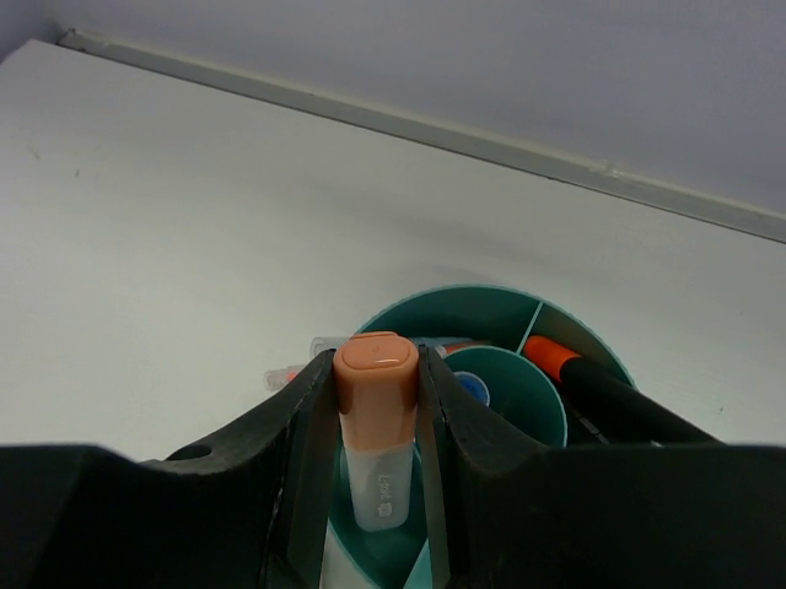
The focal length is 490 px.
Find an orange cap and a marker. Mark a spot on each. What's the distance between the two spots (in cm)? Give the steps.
Orange cap: at (375, 367), depth ≈ 12.9 cm
Marker: at (602, 395), depth ≈ 19.4 cm
Difference in the image plane ≈ 9.1 cm
Depth difference = 19.4 − 12.9 = 6.5 cm
Straight-line distance = √(difference in the image plane² + depth difference²) = √(9.1² + 6.5²) = 11.2 cm
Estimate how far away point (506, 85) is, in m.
0.385
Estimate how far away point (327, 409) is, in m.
0.114
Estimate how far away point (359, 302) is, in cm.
34.8
